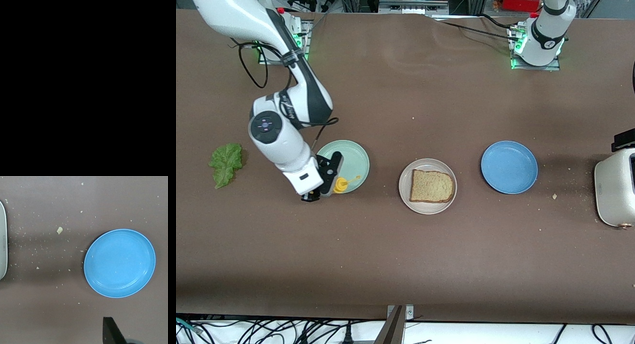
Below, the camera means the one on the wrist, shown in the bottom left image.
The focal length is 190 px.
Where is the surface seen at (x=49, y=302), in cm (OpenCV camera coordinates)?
(-10.5, 12.7, 55.8)

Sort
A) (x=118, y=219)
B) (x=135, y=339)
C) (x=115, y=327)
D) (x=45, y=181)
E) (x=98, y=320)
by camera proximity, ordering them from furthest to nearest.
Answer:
(x=135, y=339), (x=98, y=320), (x=118, y=219), (x=45, y=181), (x=115, y=327)

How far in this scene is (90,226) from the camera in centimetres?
50.9

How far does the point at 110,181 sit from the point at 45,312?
41.4cm

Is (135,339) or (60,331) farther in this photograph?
(135,339)

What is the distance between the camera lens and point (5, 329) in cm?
56.4

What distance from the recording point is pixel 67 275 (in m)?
0.540

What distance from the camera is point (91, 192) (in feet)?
1.581

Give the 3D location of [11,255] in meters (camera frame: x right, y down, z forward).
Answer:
(-0.198, -0.012, 0.496)

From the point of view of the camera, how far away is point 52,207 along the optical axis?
477mm

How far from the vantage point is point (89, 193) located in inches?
18.98

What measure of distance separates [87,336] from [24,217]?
1.362ft

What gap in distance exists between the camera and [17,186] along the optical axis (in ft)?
1.465

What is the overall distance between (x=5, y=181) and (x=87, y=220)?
231 mm

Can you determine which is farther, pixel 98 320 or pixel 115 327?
pixel 98 320

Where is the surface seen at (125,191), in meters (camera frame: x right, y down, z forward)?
(0.107, -0.179, 0.496)

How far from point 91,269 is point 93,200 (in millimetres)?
189

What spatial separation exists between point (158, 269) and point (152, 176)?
10.20 inches

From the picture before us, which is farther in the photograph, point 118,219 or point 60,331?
point 60,331

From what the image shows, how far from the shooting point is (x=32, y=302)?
549 mm

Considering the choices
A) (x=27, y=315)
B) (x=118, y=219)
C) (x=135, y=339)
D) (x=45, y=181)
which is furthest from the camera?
(x=135, y=339)

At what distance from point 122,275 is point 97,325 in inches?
7.23

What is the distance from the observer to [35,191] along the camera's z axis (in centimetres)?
45.8
